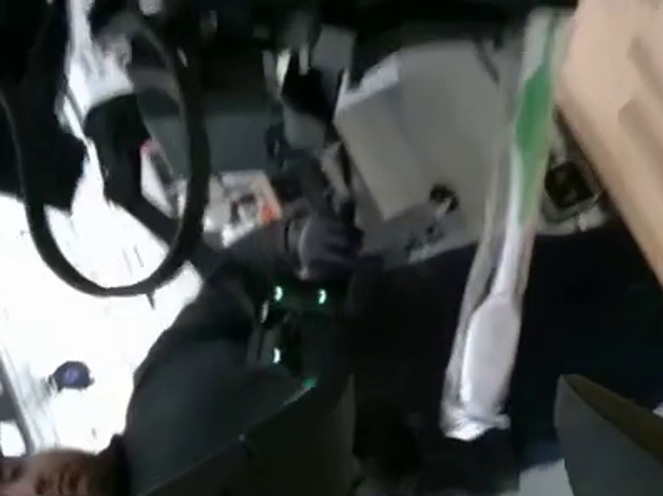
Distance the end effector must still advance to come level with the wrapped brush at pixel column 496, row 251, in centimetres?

The wrapped brush at pixel column 496, row 251 lies ahead of the gripper tips, along the gripper axis, by 6.0 cm.

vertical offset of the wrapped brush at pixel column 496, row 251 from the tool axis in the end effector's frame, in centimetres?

The TCP, moving up or down in the tool frame to center on the wrapped brush at pixel column 496, row 251, needs to go 1.4 cm up.

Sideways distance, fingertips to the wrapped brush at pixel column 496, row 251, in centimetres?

The lateral move that lines the hand up with the wrapped brush at pixel column 496, row 251 is 1.7 cm to the right.

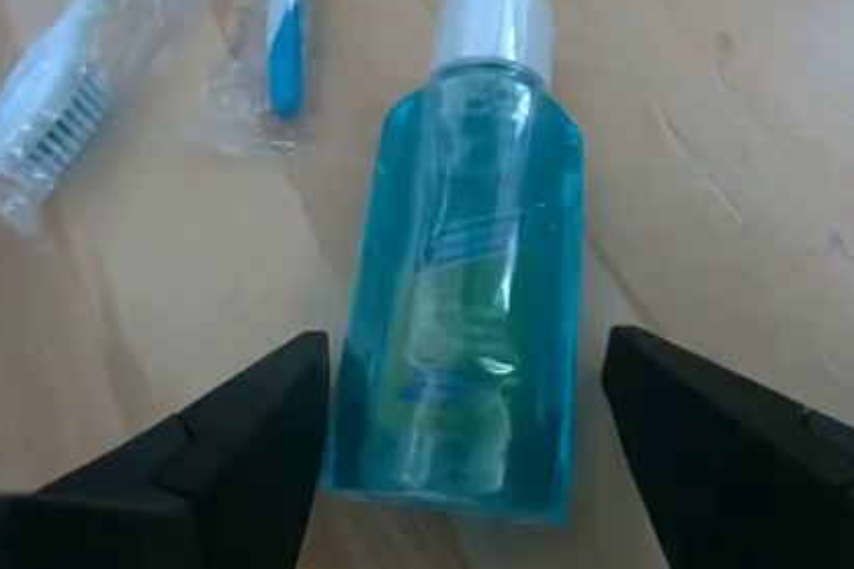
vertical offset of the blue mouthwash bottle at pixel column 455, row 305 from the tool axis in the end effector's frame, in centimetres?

The TCP, moving up or down in the tool frame to center on the blue mouthwash bottle at pixel column 455, row 305, needs to go 1.3 cm up.

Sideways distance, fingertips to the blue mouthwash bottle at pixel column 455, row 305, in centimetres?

The lateral move that lines the hand up with the blue mouthwash bottle at pixel column 455, row 305 is 0.5 cm to the left.

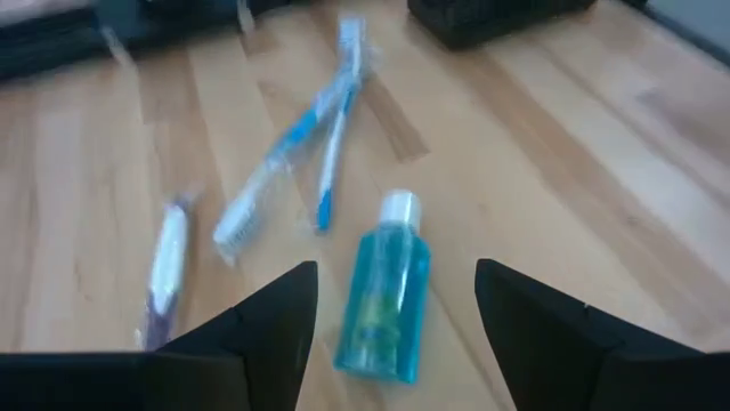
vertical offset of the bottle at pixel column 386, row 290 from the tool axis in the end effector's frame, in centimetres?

The TCP, moving up or down in the tool frame to center on the bottle at pixel column 386, row 290, needs to go 3.6 cm down.

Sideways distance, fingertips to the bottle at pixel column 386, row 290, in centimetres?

The lateral move that lines the hand up with the bottle at pixel column 386, row 290 is 0.2 cm to the left.

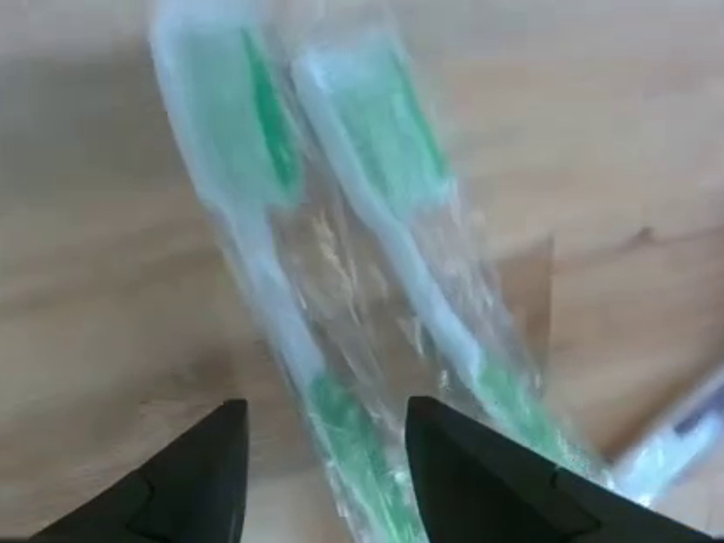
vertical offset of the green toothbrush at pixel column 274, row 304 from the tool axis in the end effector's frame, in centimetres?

The TCP, moving up or down in the tool frame to center on the green toothbrush at pixel column 274, row 304, needs to go 2.1 cm up.

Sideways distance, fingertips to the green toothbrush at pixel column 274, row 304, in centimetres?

The lateral move that lines the hand up with the green toothbrush at pixel column 274, row 304 is 1.2 cm to the left.

